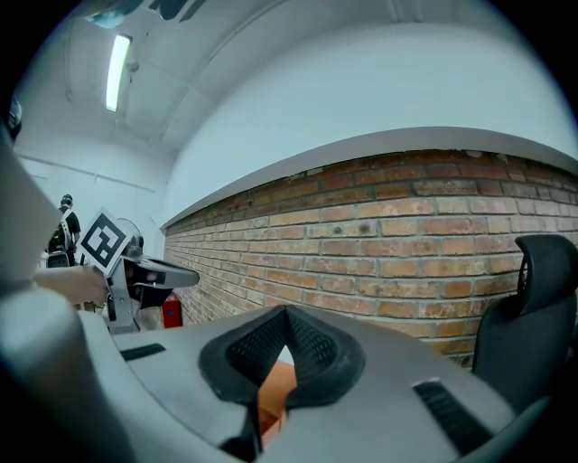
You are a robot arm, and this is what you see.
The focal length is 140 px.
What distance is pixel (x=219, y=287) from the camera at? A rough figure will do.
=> The camera is 73cm from pixel (x=219, y=287).
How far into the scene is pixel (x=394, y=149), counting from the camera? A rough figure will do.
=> 30cm, roughly.
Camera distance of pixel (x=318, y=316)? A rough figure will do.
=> Close to 9cm.
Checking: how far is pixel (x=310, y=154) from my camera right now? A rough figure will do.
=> Looks like 38cm.
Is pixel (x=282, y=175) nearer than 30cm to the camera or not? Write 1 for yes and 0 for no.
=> 0
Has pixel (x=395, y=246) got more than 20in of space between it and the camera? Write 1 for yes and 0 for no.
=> 0
